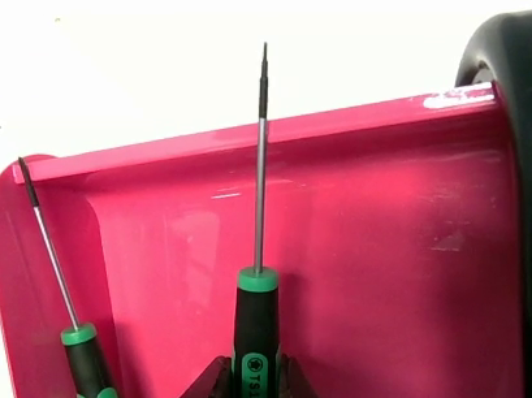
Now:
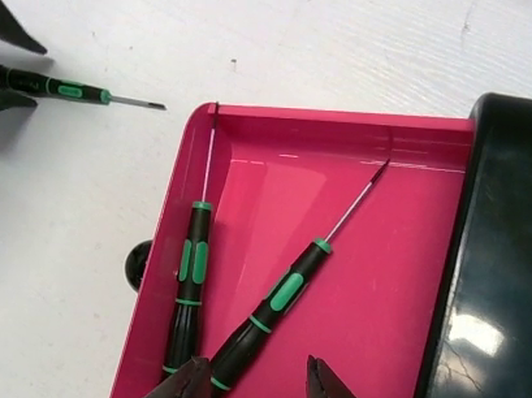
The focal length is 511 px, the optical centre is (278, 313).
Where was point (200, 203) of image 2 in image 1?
[74, 334]
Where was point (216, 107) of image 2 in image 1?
[24, 171]
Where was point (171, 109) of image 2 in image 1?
[8, 125]
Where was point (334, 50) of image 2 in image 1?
out of view
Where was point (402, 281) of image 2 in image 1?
[426, 357]
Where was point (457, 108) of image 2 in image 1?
out of view
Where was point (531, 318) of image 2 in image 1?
out of view
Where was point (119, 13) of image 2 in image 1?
out of view
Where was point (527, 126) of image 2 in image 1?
out of view
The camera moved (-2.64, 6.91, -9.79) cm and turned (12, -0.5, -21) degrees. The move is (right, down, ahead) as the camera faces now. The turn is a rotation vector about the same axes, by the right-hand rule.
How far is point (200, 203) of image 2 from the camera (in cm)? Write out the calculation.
In image 1: (74, 334)
Lens distortion: small
With the camera's turn undone = (74, 334) rotated by (-12, 0.5, 21) degrees = (63, 365)
Parallax in y = 365 − 203 = 162 px
Pixels from centre = 365 − 313 = 52 px
Depth = (focal length × move down − pixels from centre × move ahead) ÷ parallax = (511 × 6.91 − 52 × (-9.79)) ÷ 162 = (3531.01 − (-509.08)) ÷ 162 = 4040.09 ÷ 162 = 24.9 cm
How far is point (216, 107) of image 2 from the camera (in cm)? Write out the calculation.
In image 1: (24, 171)
Lens distortion: small
With the camera's turn undone = (24, 171) rotated by (-12, 0.5, 21) degrees = (87, 204)
Parallax in x = 87 − 216 = -129 px
Pixels from centre = 87 − 278 = -191 px
Depth = (focal length × move right − pixels from centre × move ahead) ÷ parallax = (511 × (-2.64) − (-191) × (-9.79)) ÷ (-129) = (-1349.04 − 1869.89) ÷ (-129) = -3218.93 ÷ (-129) = 25.0 cm
